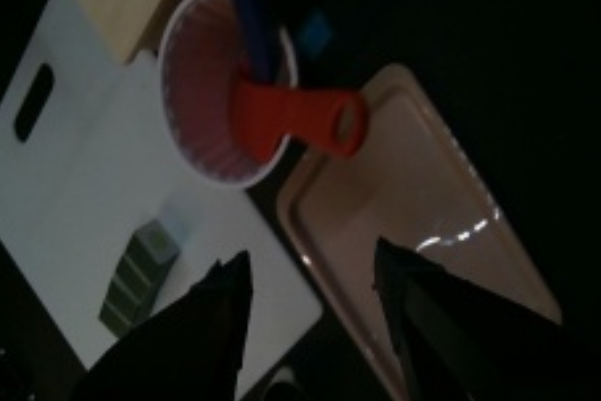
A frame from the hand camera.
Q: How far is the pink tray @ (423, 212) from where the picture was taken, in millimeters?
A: The pink tray @ (423, 212) sits about 343 millimeters away.
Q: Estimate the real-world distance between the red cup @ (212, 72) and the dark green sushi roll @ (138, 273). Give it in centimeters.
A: Looks like 19.4 centimeters.
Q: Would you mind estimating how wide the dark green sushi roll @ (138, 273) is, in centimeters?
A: Around 4.2 centimeters, I'd say.
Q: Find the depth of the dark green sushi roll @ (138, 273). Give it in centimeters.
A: It's 41.0 centimeters away.
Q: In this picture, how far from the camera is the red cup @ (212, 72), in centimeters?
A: The depth is 28.9 centimeters.
